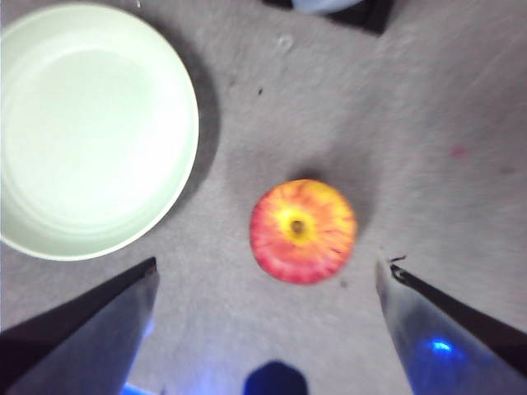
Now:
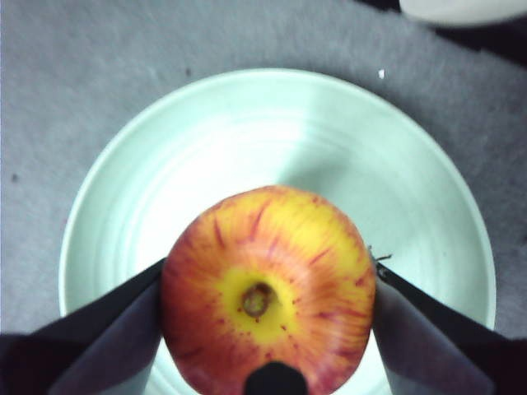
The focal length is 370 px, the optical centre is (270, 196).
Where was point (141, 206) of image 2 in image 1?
[4, 110]
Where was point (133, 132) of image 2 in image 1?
out of view
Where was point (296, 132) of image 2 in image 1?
[93, 46]
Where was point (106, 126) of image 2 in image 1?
out of view
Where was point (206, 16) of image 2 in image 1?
out of view
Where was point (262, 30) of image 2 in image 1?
out of view
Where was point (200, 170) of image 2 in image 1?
[39, 81]
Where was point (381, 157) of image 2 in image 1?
[141, 49]
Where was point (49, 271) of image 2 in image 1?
out of view
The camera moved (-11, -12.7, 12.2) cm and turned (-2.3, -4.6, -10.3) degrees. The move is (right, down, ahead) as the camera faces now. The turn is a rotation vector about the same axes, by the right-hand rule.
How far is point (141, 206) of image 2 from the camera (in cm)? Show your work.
In image 1: (4, 110)
Lens distortion: small
With the camera's turn undone = (4, 110) rotated by (2.3, 4.6, 10.3) degrees = (63, 57)
Parallax in y = 57 - 206 = -149 px
Pixels from centre = 57 - 196 = -139 px
Depth = (focal length × move down - pixels from centre × move ahead) / parallax = (370 × (-12.7) - (-139) × 12.2) / (-149) = (-4699 - (-1695.8)) / (-149) = -3003.2 / (-149) = 20.2 cm
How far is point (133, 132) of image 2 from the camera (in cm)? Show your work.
In image 1: out of view, so can't triangulate
Estimated depth ≈ 18.7 cm
